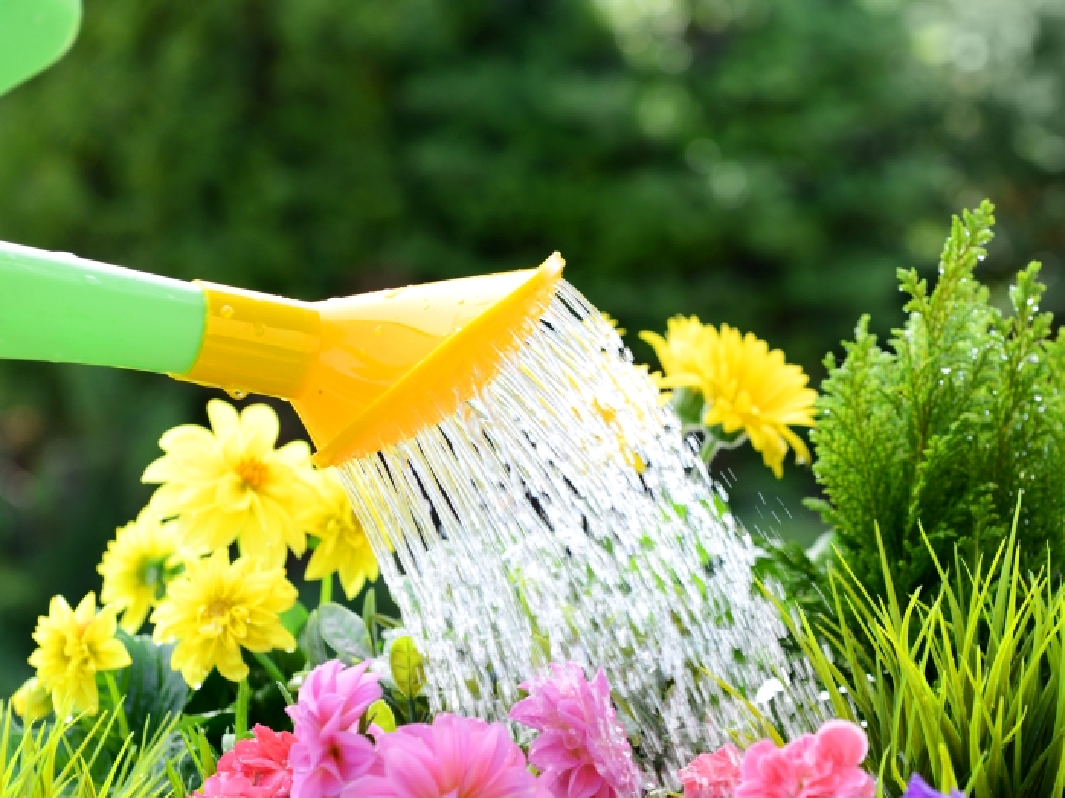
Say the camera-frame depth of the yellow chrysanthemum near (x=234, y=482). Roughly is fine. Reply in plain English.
That's 97 centimetres.
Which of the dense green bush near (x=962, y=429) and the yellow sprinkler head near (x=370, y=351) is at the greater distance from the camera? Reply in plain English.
The dense green bush, by depth.
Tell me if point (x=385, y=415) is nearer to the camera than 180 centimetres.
yes
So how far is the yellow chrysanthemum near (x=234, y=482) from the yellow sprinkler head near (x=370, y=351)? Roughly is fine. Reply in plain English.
roughly 14 centimetres
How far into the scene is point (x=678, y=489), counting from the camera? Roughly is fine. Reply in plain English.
The camera is 94 centimetres from point (x=678, y=489).
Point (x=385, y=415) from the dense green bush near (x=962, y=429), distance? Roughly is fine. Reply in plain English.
I get 31 centimetres.
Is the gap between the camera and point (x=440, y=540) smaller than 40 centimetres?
no
